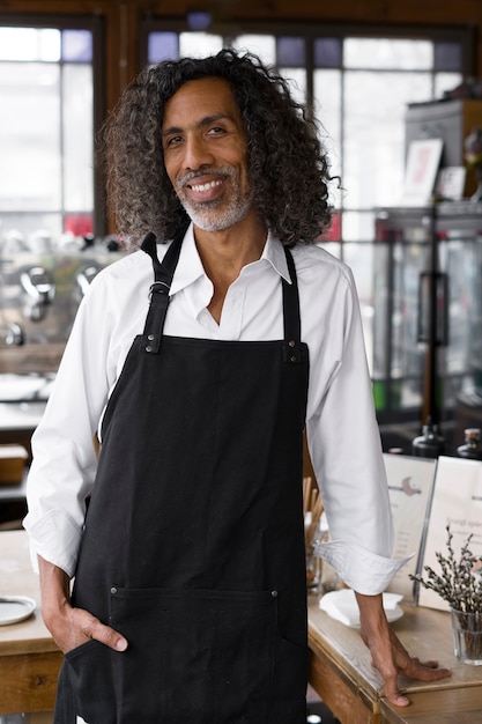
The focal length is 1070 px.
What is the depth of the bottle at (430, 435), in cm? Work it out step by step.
Edges: (428, 416), (428, 458)
True size ≈ 9.6 cm
Size in the image = 458 − 416 = 42 px
Depth = focal length × true size / size in the image = 1070 × 9.6 / 42 = 244.6 cm
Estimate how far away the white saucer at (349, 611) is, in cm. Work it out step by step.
Edges: (318, 605), (403, 613)
True size ≈ 16.7 cm
Size in the image = √((403 − 318)² + (613 − 605)²) = 85 px
Depth = focal length × true size / size in the image = 1070 × 16.7 / 85 = 210.2 cm
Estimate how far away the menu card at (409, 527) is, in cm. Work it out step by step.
Edges: (409, 456), (409, 601)
True size ≈ 30.2 cm
Size in the image = 601 − 456 = 145 px
Depth = focal length × true size / size in the image = 1070 × 30.2 / 145 = 222.9 cm
